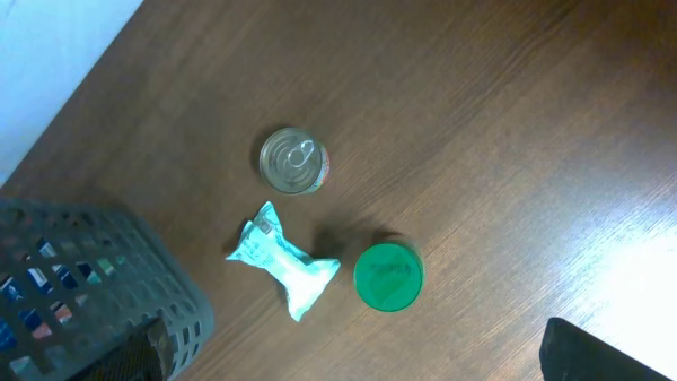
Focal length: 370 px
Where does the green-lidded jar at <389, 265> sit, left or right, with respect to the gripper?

right

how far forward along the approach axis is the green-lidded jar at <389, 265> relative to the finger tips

The green-lidded jar at <389, 265> is 21.8 cm ahead.

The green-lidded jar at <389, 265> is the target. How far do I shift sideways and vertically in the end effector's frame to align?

You'd move 2.9 cm to the right and 12.6 cm down.

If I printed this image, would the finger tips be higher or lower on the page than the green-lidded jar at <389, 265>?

In the image, the finger tips appear lower than the green-lidded jar at <389, 265>.

